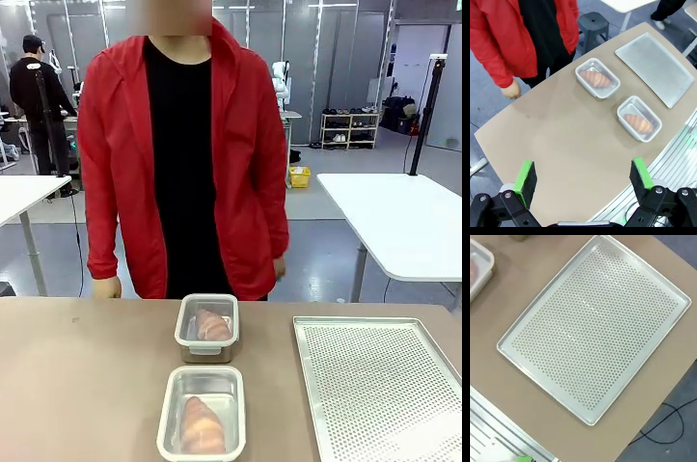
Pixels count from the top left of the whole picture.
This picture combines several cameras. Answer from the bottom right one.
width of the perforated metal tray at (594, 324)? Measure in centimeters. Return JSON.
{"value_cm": 41.0}

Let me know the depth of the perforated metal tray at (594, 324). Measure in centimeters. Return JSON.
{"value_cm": 70.5}

